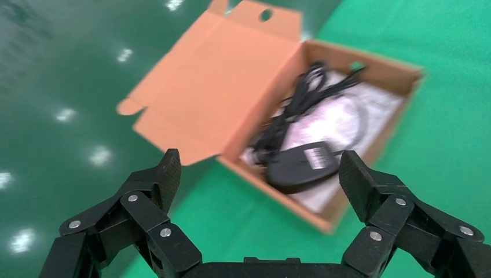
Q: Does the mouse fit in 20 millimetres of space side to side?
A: no
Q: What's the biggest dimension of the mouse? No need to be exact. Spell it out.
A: ninety-nine millimetres
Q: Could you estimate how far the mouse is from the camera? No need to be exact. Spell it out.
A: three hundred forty-two millimetres
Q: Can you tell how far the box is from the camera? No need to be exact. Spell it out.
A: three hundred twenty-five millimetres
